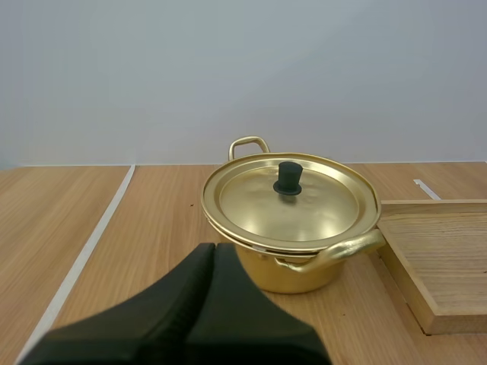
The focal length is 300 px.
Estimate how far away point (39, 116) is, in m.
0.442
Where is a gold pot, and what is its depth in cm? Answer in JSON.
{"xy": [298, 213], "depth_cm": 26.0}
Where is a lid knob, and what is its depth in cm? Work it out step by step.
Pixel: (286, 185)
Edges: (286, 195), (289, 161)
Size in pixels = √((289 - 286)² + (195 - 161)²) = 34 px
Real size ≈ 3.2 cm
Depth = focal length × real size / size in pixels = 300 × 3.2 / 34 = 28.2 cm
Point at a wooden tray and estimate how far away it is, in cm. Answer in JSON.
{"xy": [434, 256], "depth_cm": 30.8}
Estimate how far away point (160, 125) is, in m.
0.460
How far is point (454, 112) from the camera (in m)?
0.476
